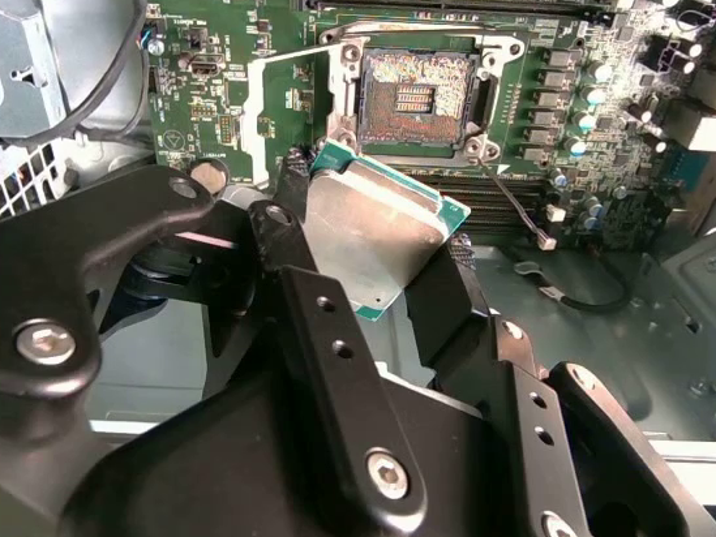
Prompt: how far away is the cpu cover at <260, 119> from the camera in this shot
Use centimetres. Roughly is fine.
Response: 28 centimetres

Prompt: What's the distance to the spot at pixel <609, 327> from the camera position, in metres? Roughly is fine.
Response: 0.28 metres

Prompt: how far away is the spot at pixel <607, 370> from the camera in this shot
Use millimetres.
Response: 256 millimetres

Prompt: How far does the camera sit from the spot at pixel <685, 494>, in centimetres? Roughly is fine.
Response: 9 centimetres

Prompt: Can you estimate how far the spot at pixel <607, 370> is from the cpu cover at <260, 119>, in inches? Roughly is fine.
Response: 9 inches

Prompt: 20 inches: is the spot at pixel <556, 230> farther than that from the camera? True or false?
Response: false

